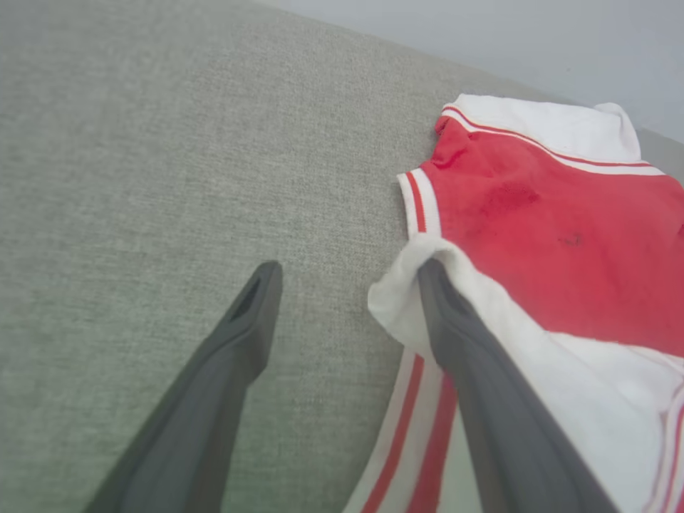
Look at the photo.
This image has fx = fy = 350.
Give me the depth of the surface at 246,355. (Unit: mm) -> 81 millimetres.
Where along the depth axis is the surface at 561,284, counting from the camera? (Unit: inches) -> Looks like 6.1 inches.
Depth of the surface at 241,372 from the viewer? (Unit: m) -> 0.078 metres, roughly.
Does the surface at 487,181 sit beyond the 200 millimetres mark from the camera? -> No
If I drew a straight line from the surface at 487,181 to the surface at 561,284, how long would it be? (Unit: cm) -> They're about 5.9 centimetres apart.
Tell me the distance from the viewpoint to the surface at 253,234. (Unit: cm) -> Roughly 14.1 centimetres from the viewpoint.
